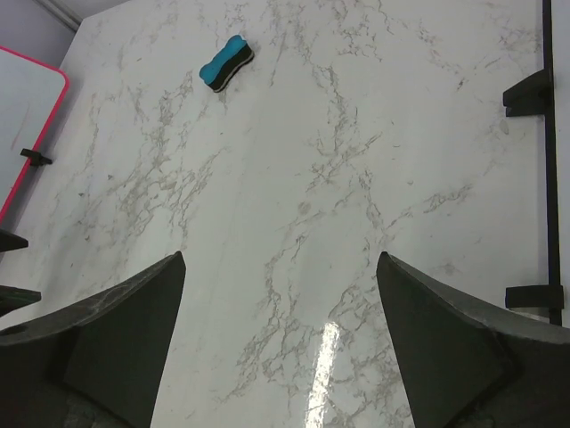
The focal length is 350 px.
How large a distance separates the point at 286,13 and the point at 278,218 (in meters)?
0.284

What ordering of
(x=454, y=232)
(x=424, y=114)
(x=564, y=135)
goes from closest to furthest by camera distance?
(x=564, y=135)
(x=454, y=232)
(x=424, y=114)

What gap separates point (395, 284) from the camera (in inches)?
5.02

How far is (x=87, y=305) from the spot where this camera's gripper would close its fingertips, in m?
0.076

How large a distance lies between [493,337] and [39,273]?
1.941ft

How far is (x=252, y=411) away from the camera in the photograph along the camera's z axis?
28.4 centimetres

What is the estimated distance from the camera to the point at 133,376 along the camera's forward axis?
0.333ft

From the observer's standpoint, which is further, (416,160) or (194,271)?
(194,271)

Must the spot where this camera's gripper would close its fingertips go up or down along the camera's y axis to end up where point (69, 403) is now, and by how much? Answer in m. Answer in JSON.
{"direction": "down", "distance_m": 0.019}

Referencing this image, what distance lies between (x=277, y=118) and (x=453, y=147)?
187mm

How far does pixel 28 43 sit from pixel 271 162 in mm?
735

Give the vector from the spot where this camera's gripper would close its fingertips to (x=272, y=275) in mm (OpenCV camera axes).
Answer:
(-9, 34, 171)

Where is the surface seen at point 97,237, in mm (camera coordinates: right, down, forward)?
(-251, 31, 466)

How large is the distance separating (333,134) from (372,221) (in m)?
0.102

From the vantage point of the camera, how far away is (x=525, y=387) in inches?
2.35

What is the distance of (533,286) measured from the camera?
200mm

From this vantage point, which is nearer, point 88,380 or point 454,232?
point 88,380

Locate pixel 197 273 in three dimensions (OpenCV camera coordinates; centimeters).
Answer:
(-9.0, 6.1, 36.2)

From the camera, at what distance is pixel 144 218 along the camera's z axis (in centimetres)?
43.3

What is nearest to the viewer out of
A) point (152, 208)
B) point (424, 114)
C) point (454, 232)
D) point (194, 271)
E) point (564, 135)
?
point (564, 135)

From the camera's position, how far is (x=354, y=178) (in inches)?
12.40

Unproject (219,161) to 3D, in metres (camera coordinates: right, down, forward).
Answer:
(-0.075, -0.062, 0.406)

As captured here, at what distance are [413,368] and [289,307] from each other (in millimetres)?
196

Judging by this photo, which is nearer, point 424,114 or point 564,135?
point 564,135

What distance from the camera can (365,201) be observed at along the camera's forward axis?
0.302 metres

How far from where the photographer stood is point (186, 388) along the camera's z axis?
1.051 ft

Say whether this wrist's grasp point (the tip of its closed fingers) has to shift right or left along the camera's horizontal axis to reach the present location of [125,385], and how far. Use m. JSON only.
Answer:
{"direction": "left", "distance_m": 0.042}
